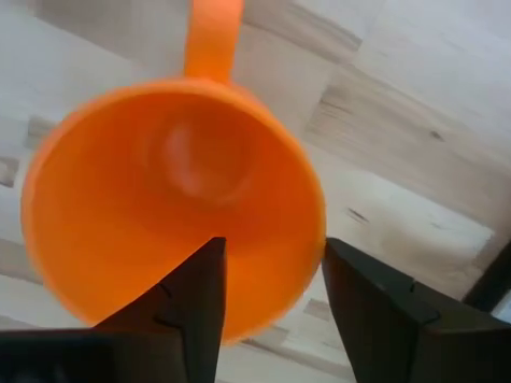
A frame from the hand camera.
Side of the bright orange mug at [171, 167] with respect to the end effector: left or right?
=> left
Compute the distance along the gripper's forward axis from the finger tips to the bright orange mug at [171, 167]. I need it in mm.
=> 69
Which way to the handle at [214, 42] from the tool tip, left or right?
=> left
